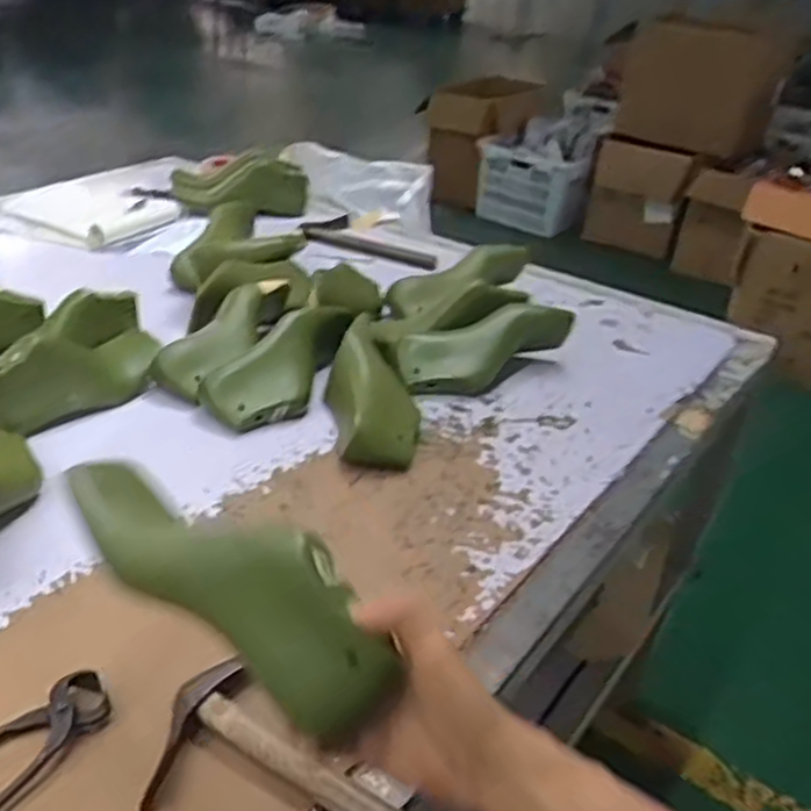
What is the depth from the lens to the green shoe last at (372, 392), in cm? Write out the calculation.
Edges: (362, 313), (400, 471)
Real span parallel to the image plane ~ 17.6 cm
Apparent span = sqrt((400 - 362)**2 + (471 - 313)**2) = 163 px
Focal length ~ 840 px
Depth = focal length * real span / apparent span = 840 * 17.6 / 163 = 90.7 cm
